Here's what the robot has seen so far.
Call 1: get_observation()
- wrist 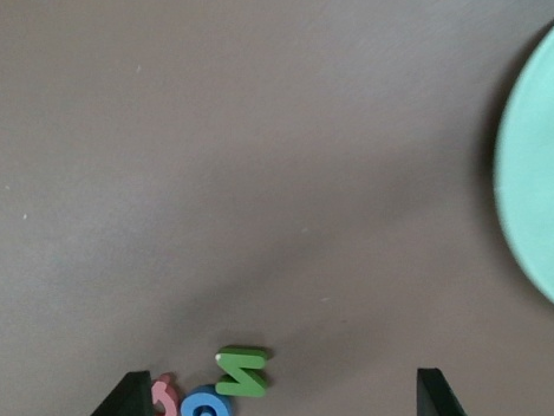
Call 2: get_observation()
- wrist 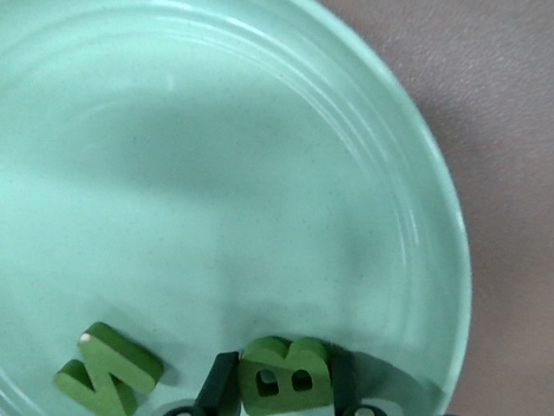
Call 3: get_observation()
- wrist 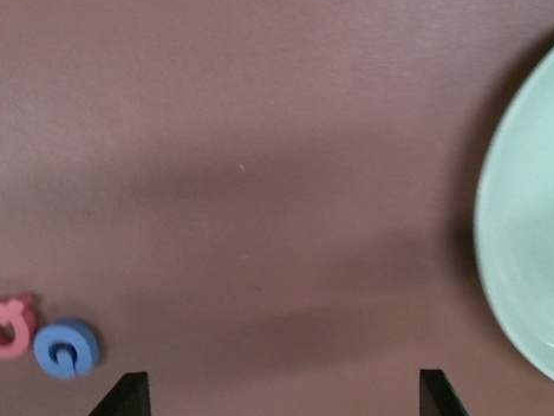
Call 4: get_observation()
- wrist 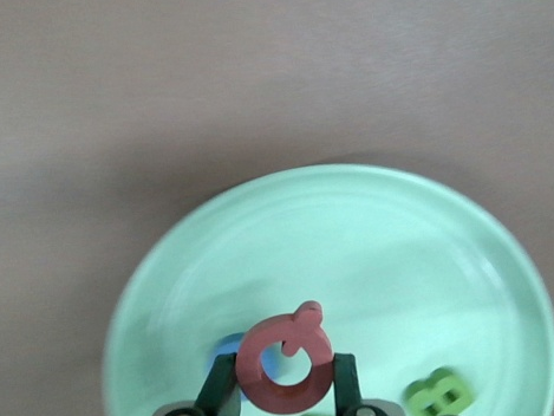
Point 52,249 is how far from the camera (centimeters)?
21.7 cm
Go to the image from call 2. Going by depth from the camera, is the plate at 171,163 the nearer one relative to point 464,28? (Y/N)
N
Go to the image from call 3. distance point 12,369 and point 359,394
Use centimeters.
19.4 cm
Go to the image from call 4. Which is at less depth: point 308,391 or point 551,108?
Point 308,391
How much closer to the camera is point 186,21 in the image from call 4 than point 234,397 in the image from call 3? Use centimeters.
5.7 cm
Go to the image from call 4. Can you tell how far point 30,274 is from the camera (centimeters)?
22.0 cm
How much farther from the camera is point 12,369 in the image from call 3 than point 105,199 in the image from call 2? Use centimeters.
10.9 cm
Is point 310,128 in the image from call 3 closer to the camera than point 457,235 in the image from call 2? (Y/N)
N
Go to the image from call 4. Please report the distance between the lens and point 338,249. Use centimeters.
20.9 cm
